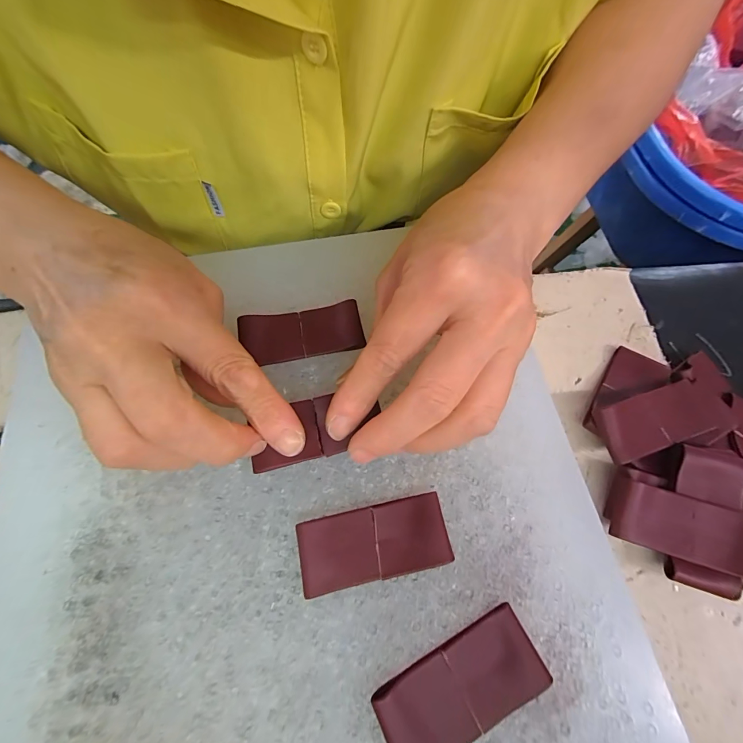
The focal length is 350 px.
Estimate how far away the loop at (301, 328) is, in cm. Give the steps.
Edge pixels: (240, 342), (361, 324)
Real span ≈ 6.3 cm
Span in pixels = √((361 − 240)² + (342 − 324)²) = 122 px
Distance = focal length × real span / span in pixels = 350 × 6.3 / 122 = 18.1 cm
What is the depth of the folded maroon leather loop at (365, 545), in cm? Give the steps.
Edge pixels: (300, 563), (445, 527)
Real span ≈ 6.2 cm
Span in pixels = √((445 − 300)² + (563 − 527)²) = 149 px
Distance = focal length × real span / span in pixels = 350 × 6.2 / 149 = 14.6 cm
